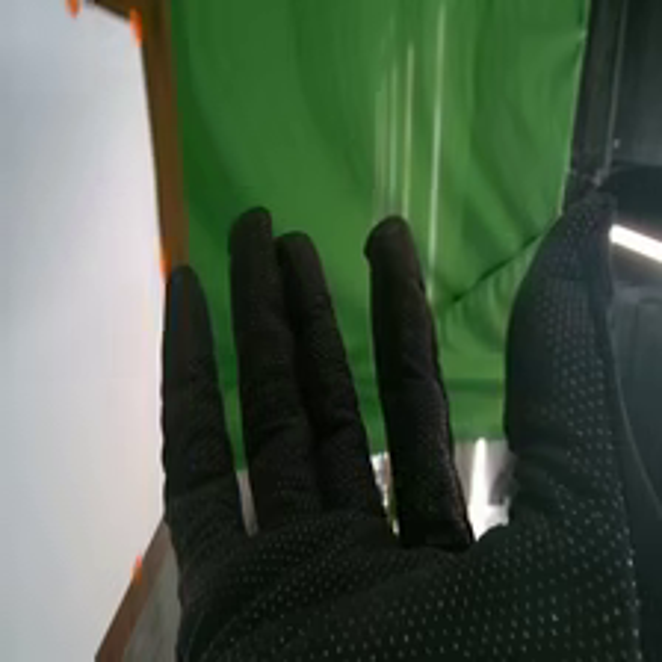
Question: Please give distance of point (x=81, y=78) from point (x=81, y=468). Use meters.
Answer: Roughly 0.180 meters.

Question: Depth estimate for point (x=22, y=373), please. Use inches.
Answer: Close to 8.7 inches.

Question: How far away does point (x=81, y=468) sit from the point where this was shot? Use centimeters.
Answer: Close to 26.7 centimeters.

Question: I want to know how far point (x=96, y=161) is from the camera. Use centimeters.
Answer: I'd say 28.8 centimeters.

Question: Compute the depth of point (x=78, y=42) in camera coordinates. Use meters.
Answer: The depth is 0.271 meters.

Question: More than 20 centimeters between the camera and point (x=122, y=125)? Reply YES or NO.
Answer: YES

